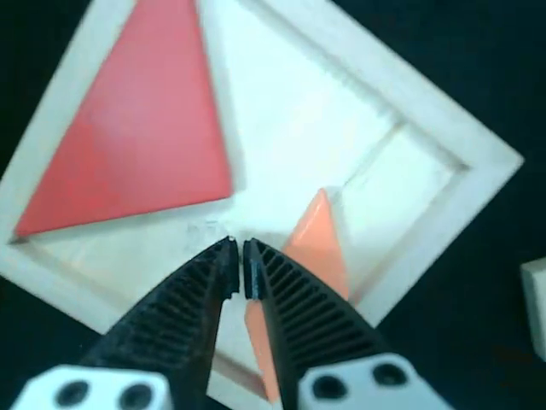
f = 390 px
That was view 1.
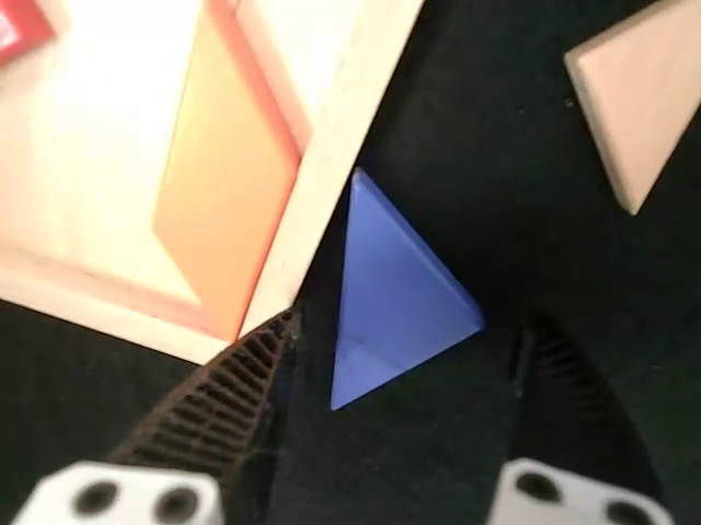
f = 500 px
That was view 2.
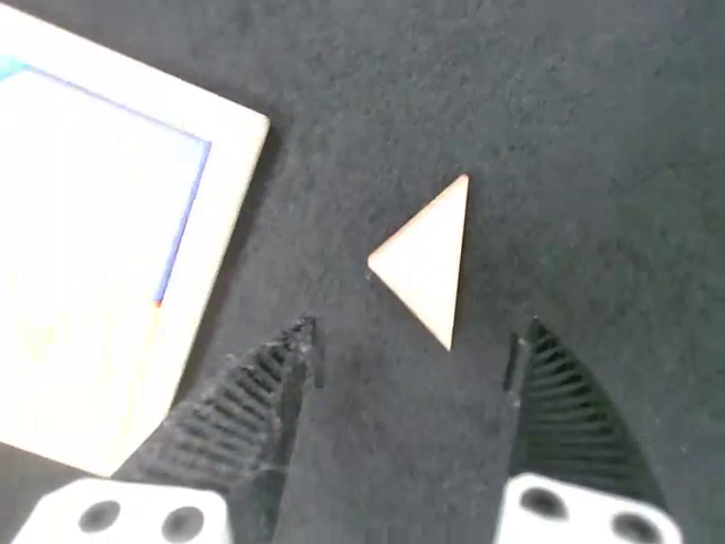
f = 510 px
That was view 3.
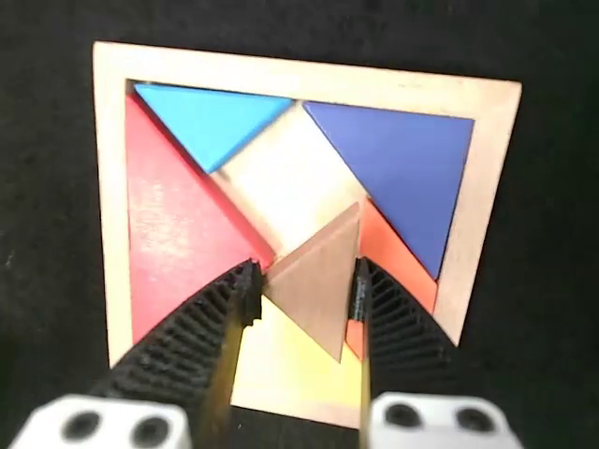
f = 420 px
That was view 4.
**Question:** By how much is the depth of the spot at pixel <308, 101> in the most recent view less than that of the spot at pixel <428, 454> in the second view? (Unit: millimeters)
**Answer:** 24 mm.

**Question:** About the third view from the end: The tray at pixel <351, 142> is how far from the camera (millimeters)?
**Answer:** Around 102 mm.

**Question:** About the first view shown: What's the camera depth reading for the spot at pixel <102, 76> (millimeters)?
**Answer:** Around 108 mm.

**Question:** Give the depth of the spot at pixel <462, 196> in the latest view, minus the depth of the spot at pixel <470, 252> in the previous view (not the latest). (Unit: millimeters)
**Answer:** -21 mm.

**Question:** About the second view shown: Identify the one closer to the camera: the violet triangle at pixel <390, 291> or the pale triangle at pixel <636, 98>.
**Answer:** The pale triangle.

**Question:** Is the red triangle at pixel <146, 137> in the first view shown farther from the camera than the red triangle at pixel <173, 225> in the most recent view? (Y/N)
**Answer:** N.

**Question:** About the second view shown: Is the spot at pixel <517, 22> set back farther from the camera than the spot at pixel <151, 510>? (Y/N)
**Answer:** Y.

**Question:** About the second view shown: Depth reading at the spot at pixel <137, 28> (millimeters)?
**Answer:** Around 96 mm.

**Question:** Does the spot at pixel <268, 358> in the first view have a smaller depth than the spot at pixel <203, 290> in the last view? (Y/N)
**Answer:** N.

